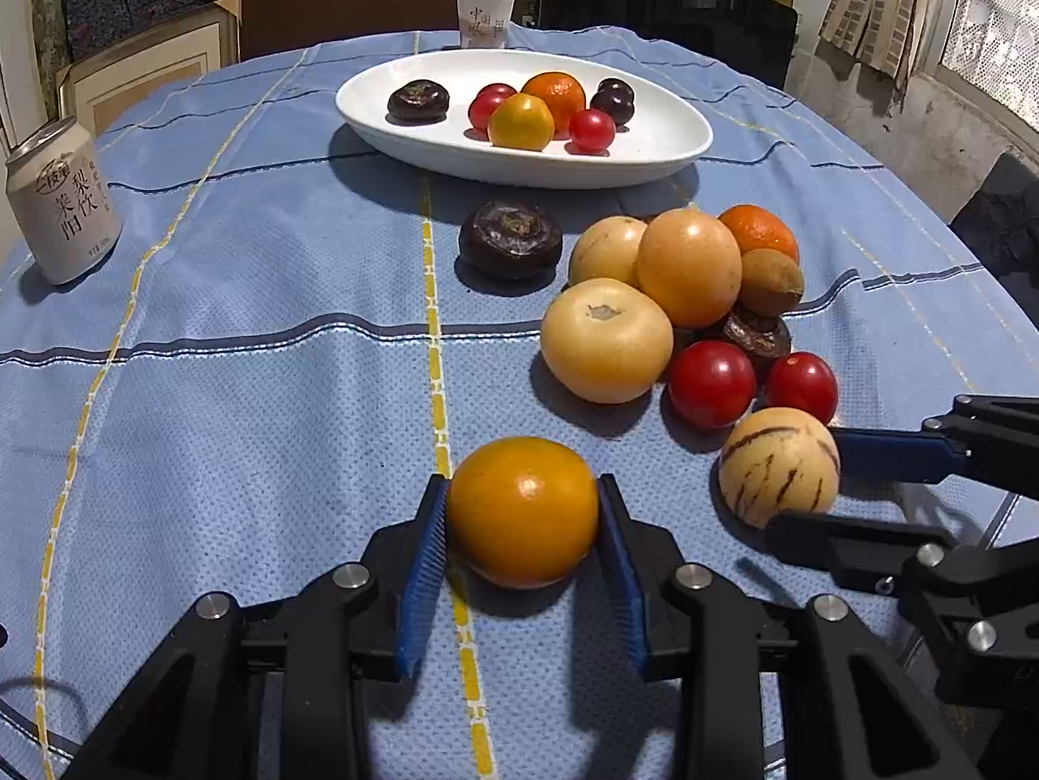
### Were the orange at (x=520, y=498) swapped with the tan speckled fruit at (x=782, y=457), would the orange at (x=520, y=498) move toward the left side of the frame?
No

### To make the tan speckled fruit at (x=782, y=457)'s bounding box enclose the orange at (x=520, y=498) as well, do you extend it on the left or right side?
Left

